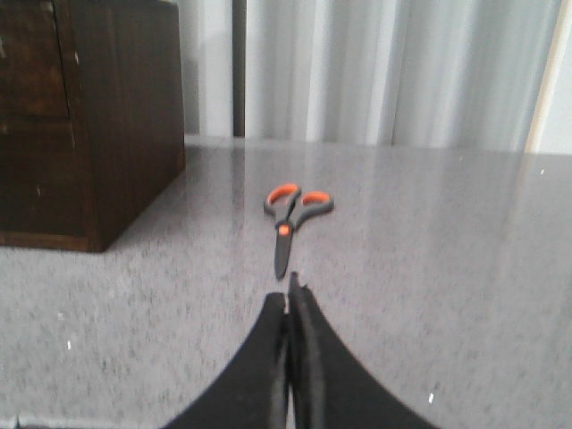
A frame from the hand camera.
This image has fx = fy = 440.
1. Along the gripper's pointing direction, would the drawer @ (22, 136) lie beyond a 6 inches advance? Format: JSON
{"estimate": true}
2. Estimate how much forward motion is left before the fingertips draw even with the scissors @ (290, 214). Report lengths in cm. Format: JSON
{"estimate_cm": 34.7}
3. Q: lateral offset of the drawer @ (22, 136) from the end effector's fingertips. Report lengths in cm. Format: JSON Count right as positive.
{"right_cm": -20.8}
